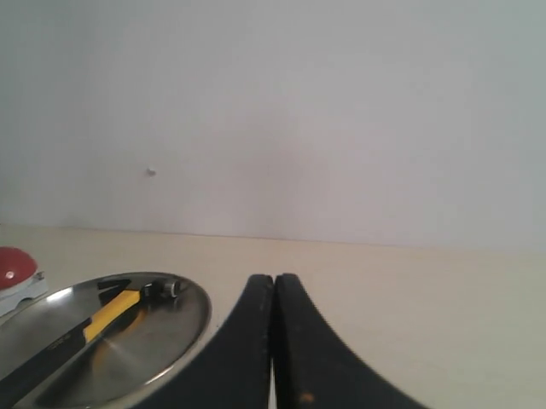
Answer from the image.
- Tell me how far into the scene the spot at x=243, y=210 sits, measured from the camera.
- 0.763 m
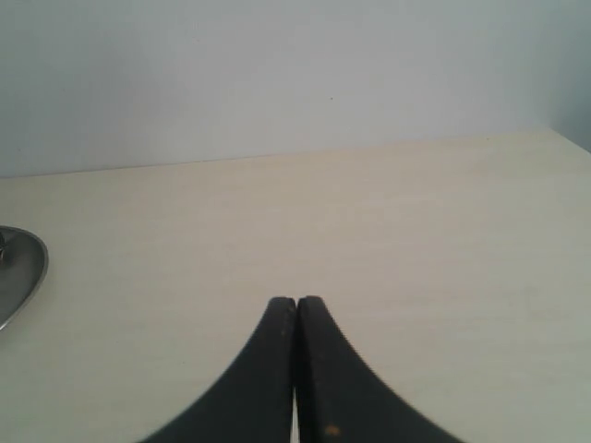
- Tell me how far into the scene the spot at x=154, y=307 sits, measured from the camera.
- 0.412 m
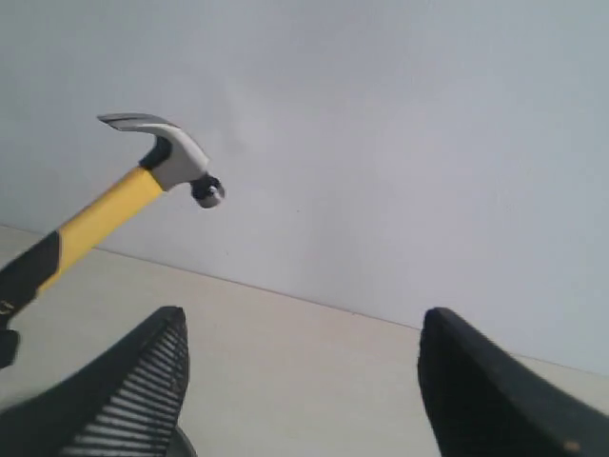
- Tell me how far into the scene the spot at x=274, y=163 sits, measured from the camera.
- 0.481 m
